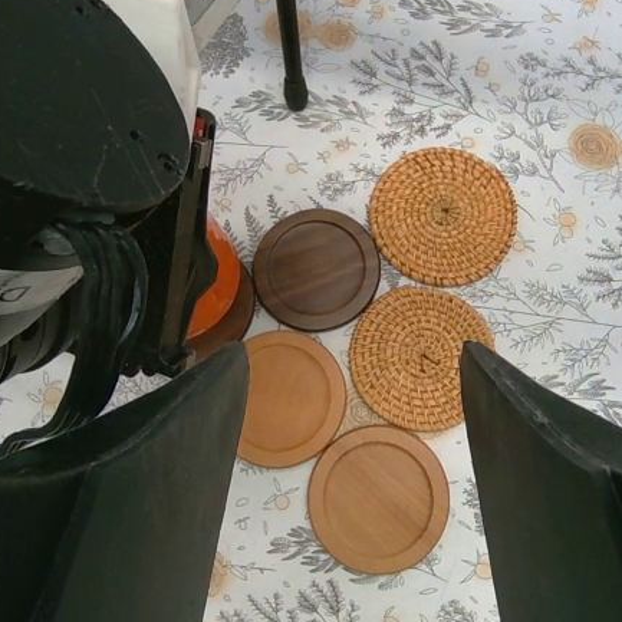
* **fingers to the orange-brown coaster seen at <378, 481> forward along the approach axis (centimetres):** 5
* **required lateral move for the orange-brown coaster seen at <378, 481>:** right
* **the dark brown coaster seen at <318, 259> offset left or right of the jaws (centimetres):** left 3
* **the dark brown coaster seen at <318, 259> offset from fingertips along pointing direction (centimetres):** 19
